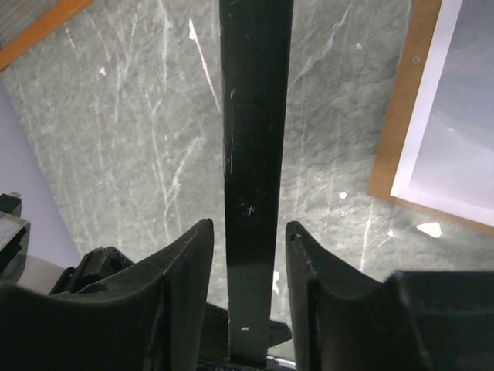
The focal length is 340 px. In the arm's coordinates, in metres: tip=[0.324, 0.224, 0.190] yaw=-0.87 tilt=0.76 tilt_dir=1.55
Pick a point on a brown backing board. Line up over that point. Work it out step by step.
Brown backing board: at (387, 151)
Going straight down, the gripper lands at: (250, 226)
Gap right in the picture ≈ 0.011 m
Gap up in the picture ≈ -0.007 m, ignoring height (the point only appears above the landing spot because of the viewpoint)
Picture right, in the arm's axes = (cos(yaw), sin(yaw)) = (cos(-0.87), sin(-0.87)) = (0.645, -0.764)
Picture up, in the arm's axes = (-sin(yaw), cos(yaw)) = (0.764, 0.645)
Move = gap right · picture right + gap up · picture up = 0.011 · (0.645, -0.764) + (-0.007) · (0.764, 0.645) = (0.002, -0.013) m
New position = tip + move = (0.324, 0.224) + (0.002, -0.013) = (0.326, 0.211) m
Distance to move = √(0.002² + (-0.013)²) = 0.013 m
Lined up already (within 0.02 m)? 0.013 < 0.02, so yes
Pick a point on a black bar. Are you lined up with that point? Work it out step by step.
Black bar: at (255, 19)
Going straight down, the gripper lands at: (250, 226)
Gap right in the picture ≈ 0.016 m
Gap up in the picture ≈ 0.082 m
Picture right, in the arm's axes = (cos(yaw), sin(yaw)) = (cos(-0.87), sin(-0.87)) = (0.645, -0.764)
Picture up, in the arm's axes = (-sin(yaw), cos(yaw)) = (0.764, 0.645)
Move = gap right · picture right + gap up · picture up = 0.016 · (0.645, -0.764) + 0.082 · (0.764, 0.645) = (0.073, 0.041) m
New position = tip + move = (0.324, 0.224) + (0.073, 0.041) = (0.397, 0.265) m
Distance to move = √(0.073² + 0.041²) = 0.084 m
Lined up (within 0.02 m)? 0.084 ≥ 0.02, so no
